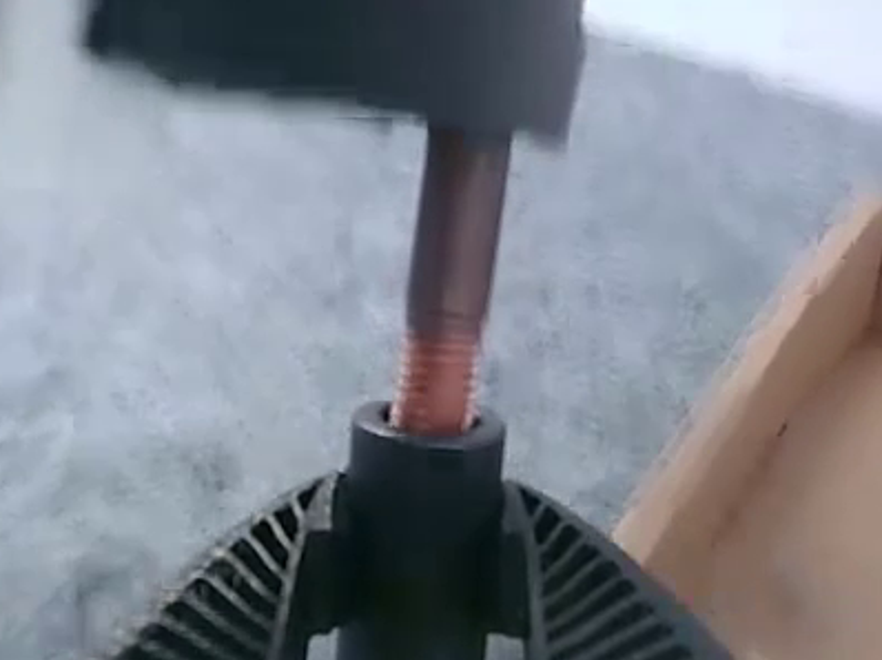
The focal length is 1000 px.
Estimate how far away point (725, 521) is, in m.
0.199
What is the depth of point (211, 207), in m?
0.290
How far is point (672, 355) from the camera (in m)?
0.247
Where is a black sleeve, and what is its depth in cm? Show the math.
Position in the image: (415, 543)
Opposite edges: (338, 560), (502, 572)
Apparent size = sqrt((502 - 338)^2 + (572 - 560)^2) = 164 px
True size ≈ 1.9 cm
Distance = focal length * true size / apparent size = 1000 * 1.9 / 164 = 11.6 cm
